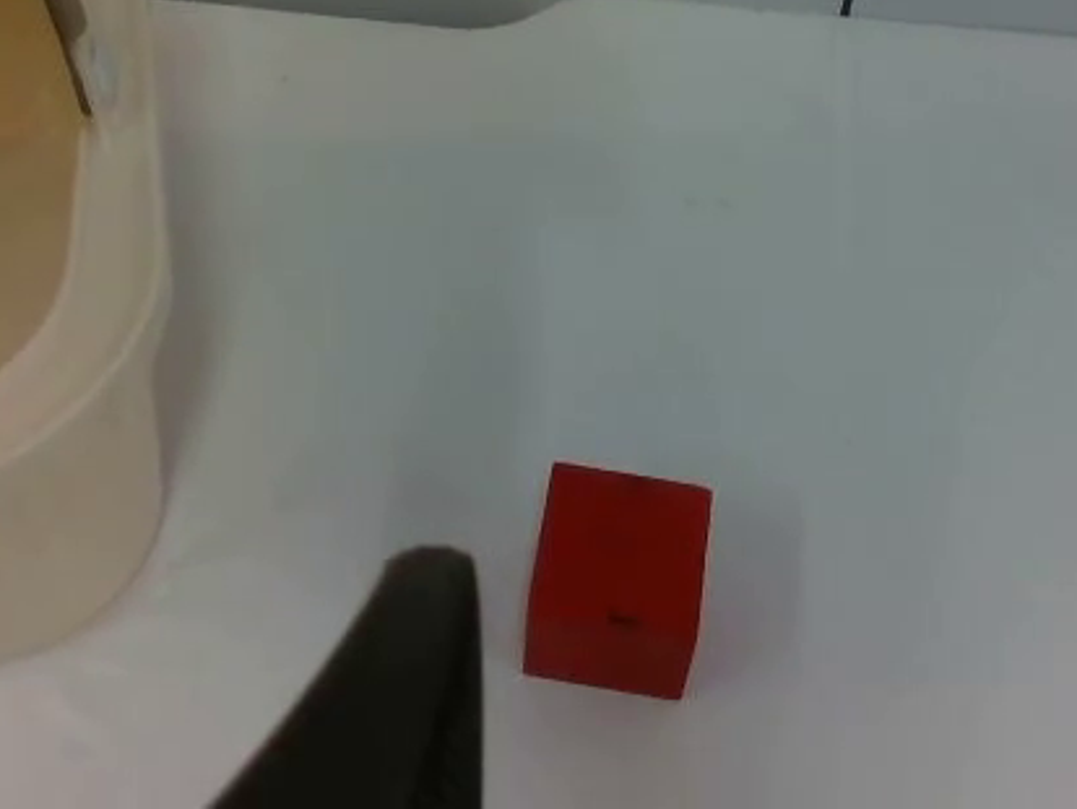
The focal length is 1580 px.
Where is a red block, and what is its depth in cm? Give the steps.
Pixel: (620, 578)
Opposite edges: (600, 688), (637, 475)
Size in pixels = √((637 − 600)² + (688 − 475)²) = 216 px
True size ≈ 6.7 cm
Distance from the camera = focal length × true size / size in pixels = 1580 × 6.7 / 216 = 49.0 cm
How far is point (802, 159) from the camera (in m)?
0.638
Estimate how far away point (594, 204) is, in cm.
61.8
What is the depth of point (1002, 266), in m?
0.609
